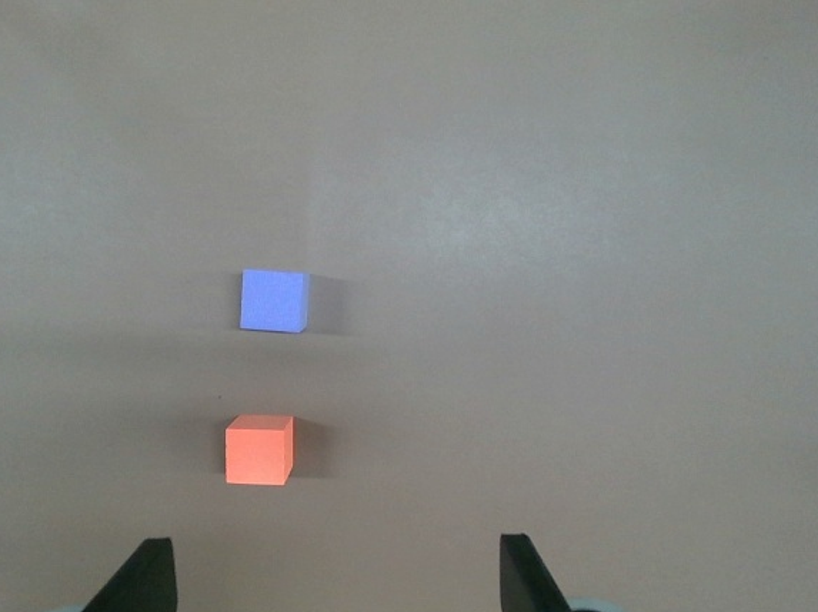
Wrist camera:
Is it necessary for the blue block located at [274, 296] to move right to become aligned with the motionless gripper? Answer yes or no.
Yes.
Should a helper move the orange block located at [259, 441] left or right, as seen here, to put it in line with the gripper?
Right.
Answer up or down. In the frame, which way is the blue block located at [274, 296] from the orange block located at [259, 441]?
Up.
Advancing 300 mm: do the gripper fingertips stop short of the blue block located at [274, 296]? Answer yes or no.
Yes.
